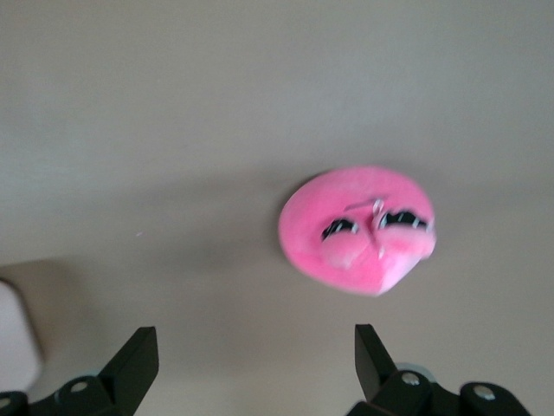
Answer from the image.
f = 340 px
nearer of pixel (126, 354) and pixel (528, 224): pixel (126, 354)
